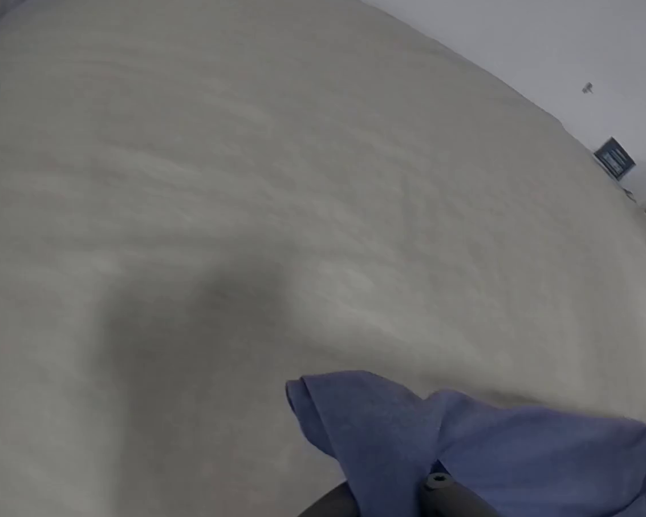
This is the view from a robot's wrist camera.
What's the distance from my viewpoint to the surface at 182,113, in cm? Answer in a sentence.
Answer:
From the viewpoint of this photo, the surface at 182,113 is 25.6 centimetres away.
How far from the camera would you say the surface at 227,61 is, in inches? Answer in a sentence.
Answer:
From the lens, the surface at 227,61 is about 12.6 inches away.
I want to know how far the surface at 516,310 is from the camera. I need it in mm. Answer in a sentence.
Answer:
Seen from the camera, the surface at 516,310 lies at a depth of 255 millimetres.
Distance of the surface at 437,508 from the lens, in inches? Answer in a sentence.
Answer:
The surface at 437,508 sits 2.4 inches from the camera.
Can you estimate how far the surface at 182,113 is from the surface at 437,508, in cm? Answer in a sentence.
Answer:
Between the surface at 437,508 and the surface at 182,113, the distance is 31.2 centimetres.
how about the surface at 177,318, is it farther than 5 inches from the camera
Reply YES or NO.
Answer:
YES.
